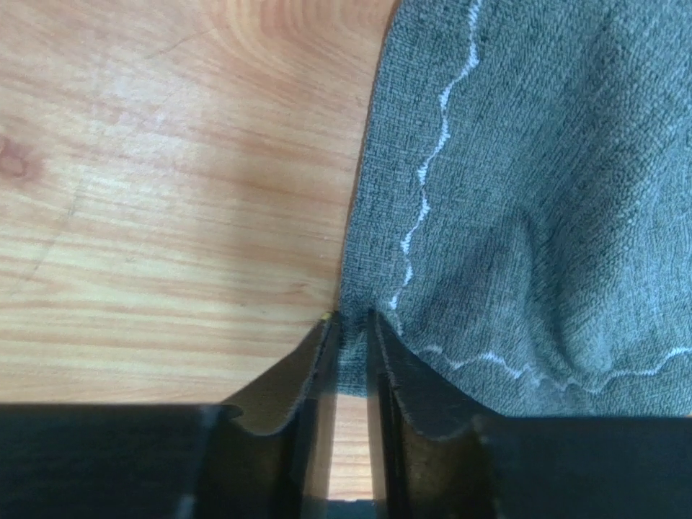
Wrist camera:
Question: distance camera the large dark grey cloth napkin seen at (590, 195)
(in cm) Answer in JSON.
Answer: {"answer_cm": 14.4}

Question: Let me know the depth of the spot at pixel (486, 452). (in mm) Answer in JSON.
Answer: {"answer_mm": 32}

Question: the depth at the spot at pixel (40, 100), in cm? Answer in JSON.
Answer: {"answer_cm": 11.3}

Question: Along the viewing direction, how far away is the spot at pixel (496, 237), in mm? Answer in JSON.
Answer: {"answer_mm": 148}

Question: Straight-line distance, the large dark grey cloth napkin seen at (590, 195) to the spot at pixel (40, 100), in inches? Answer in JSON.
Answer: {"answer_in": 6.1}

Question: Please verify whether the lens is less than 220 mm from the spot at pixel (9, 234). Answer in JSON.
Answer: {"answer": true}

